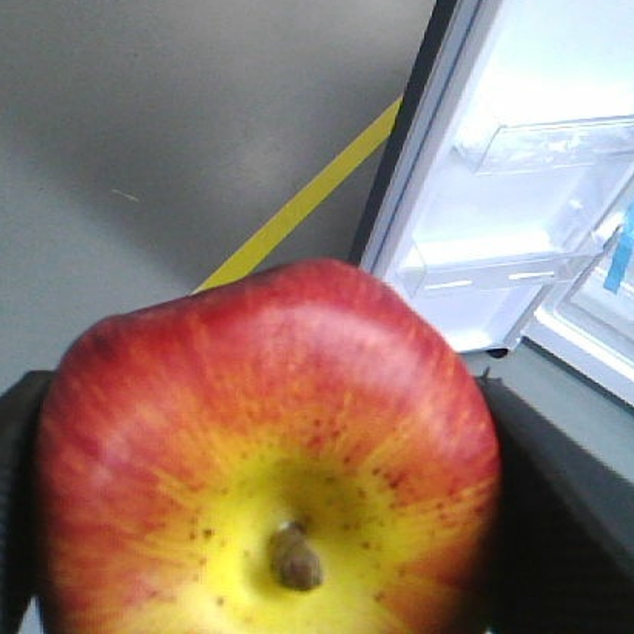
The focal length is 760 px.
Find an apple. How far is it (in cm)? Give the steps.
Position in the image: (270, 418)
Edge pixels: (37, 446), (497, 446)
Apparent span = 497 − 37 = 460 px
Actual span ≈ 6.0 cm
Depth = focal length × actual span / apparent span = 760 × 6.0 / 460 = 9.9 cm
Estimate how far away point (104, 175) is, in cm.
169.5
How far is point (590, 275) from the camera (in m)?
1.377
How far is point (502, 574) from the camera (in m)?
0.101
